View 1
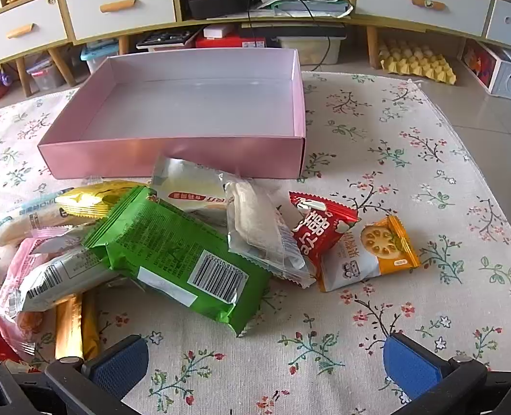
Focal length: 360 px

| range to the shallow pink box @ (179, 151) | 30 cm |
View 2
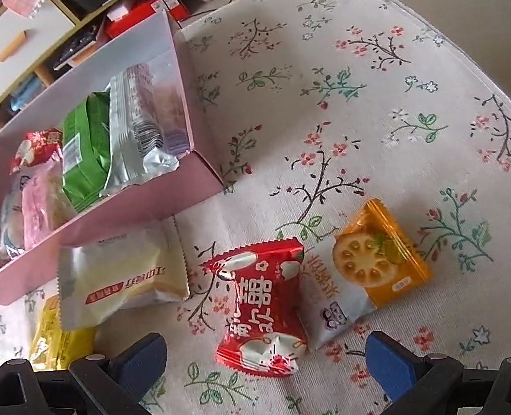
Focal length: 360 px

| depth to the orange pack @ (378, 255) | 16 cm |
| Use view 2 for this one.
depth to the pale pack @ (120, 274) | 21 cm |
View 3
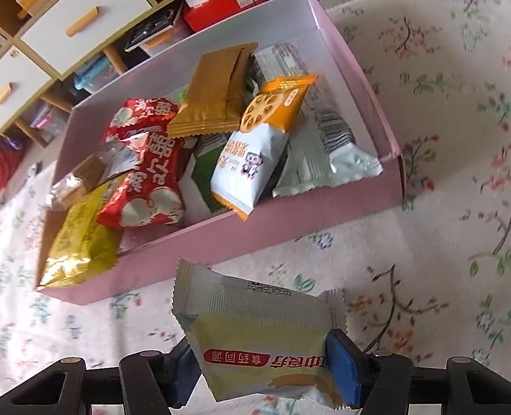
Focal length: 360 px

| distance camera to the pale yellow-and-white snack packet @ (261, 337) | 11 cm |
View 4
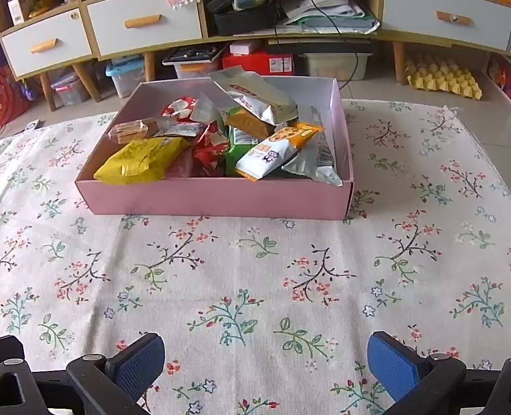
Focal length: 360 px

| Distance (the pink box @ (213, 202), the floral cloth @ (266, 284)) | 9 cm |
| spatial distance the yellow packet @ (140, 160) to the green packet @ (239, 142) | 9 cm |
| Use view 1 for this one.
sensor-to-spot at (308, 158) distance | 34 cm |
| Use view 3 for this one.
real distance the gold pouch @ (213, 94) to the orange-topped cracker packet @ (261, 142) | 5 cm |
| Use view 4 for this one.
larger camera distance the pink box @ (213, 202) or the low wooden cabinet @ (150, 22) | the low wooden cabinet |
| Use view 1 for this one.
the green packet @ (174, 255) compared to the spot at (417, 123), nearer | the green packet @ (174, 255) |
